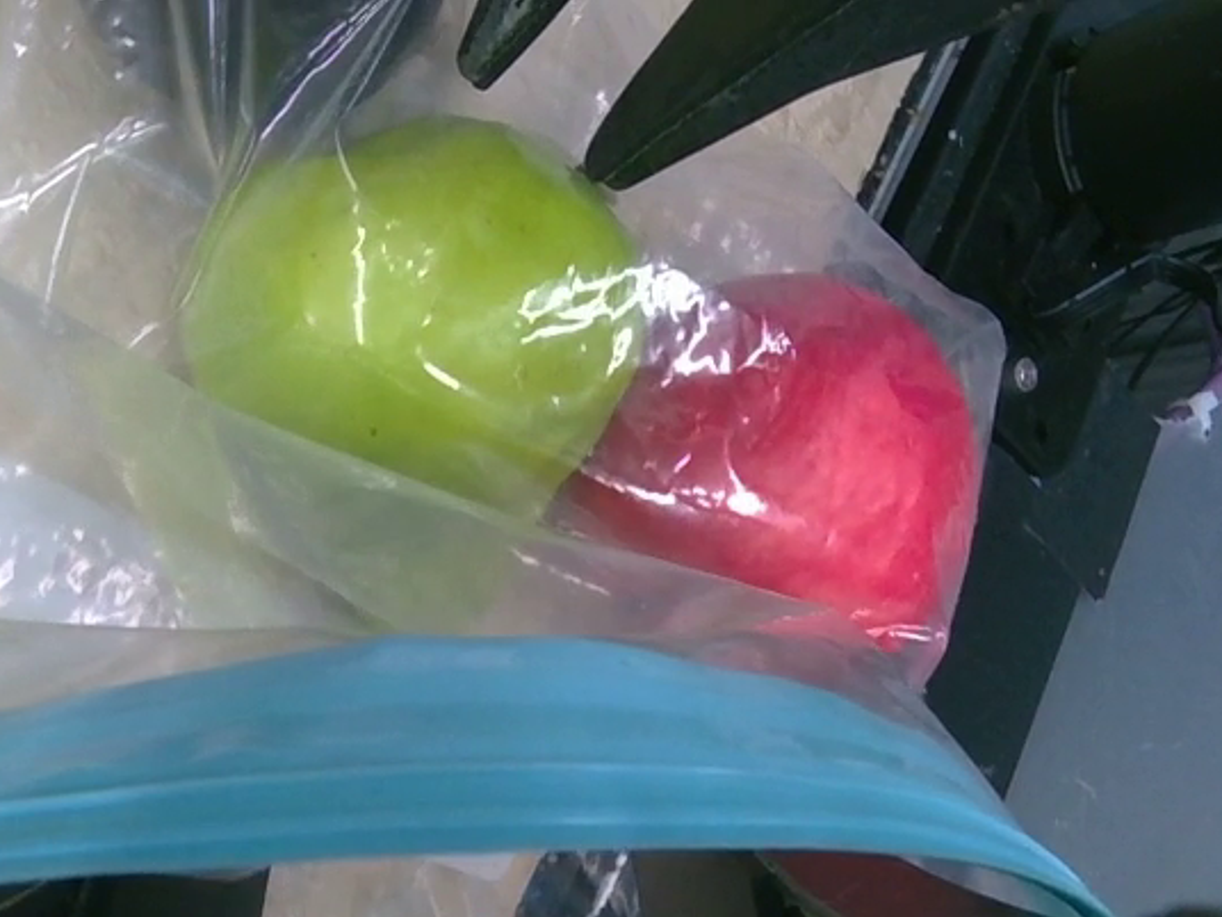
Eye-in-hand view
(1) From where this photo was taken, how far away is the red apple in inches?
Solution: ~6.5 in
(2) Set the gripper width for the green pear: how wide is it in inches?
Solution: ~2.7 in
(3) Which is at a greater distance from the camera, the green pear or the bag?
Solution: the bag
